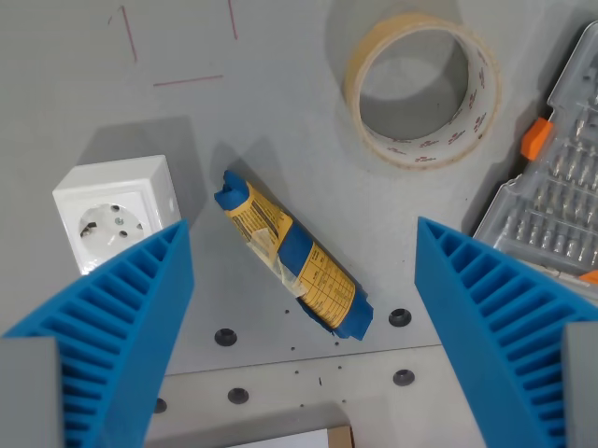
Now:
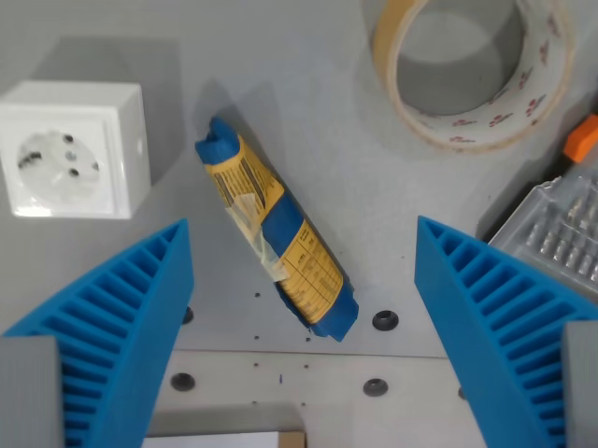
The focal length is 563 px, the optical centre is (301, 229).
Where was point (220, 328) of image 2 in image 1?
[260, 344]
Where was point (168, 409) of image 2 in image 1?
[230, 421]
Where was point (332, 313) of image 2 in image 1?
[349, 317]
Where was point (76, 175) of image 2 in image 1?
[125, 235]
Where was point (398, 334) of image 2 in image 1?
[413, 328]
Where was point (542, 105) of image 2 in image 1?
[484, 122]
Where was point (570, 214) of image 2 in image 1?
[536, 203]
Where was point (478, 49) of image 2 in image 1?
[431, 82]
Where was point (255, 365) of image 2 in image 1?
[296, 372]
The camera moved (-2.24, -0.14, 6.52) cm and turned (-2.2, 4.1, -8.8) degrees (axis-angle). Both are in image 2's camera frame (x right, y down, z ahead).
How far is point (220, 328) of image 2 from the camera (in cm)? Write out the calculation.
Same point in image 1: (260, 344)
Lens distortion: small
Without the rotation = (260, 344) rotated by (2.2, -4.1, 8.8) degrees = (204, 312)
Parallax in x = 204 - 220 = -16 px
Pixels from centre = 204 - 301 = -97 px
Depth = (focal length * move right - pixels from centre * move ahead) / parallax = (563 * (-2.24) - (-97) * 6.52) / (-16) = (-1261.12 - (-632.44)) / (-16) = -628.68 / (-16) = 39.3 cm
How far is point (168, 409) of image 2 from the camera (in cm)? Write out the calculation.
Same point in image 1: (230, 421)
Lens distortion: small
Without the rotation = (230, 421) rotated by (2.2, -4.1, 8.8) degrees = (163, 383)
Parallax in y = 383 - 409 = -26 px
Pixels from centre = 383 - 229 = 154 px
Depth = (focal length * move down - pixels from centre * move ahead) / parallax = (563 * (-0.14) - 154 * 6.52) / (-26) = (-78.82 - 1004.08) / (-26) = -1082.9 / (-26) = 41.7 cm
